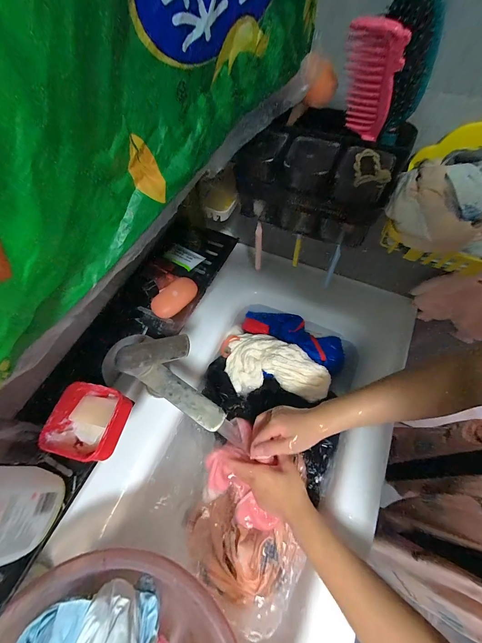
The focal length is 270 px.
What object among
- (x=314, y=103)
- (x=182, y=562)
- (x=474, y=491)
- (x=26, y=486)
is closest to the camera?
(x=26, y=486)

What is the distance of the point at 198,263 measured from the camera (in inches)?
19.47

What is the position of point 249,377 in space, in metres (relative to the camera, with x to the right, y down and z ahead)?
(0.018, 0.120, 0.572)

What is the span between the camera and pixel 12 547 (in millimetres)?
268

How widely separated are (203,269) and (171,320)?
0.386 feet

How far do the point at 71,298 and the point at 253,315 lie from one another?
499 mm

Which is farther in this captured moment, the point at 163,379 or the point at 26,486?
the point at 163,379

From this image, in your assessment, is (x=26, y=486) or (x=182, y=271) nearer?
(x=26, y=486)

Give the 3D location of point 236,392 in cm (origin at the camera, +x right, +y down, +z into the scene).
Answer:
(-1.0, 15.0, 56.5)

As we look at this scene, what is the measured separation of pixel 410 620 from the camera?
27.8 cm

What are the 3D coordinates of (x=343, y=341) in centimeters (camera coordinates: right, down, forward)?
(24.3, 4.7, 63.3)

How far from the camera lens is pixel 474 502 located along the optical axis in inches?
14.97

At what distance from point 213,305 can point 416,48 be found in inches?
19.86

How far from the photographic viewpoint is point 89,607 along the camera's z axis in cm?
31.2

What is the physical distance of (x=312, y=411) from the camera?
422 mm

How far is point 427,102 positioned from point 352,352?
0.459 meters

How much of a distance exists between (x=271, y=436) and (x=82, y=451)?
0.857 feet

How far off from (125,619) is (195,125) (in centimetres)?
52.1

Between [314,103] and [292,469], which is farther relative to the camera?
[292,469]

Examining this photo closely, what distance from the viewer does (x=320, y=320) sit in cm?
63.8

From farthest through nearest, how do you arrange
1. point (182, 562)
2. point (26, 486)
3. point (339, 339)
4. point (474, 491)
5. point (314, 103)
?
point (339, 339)
point (182, 562)
point (474, 491)
point (314, 103)
point (26, 486)

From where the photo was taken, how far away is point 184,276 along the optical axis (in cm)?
47.0

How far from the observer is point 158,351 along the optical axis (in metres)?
0.373
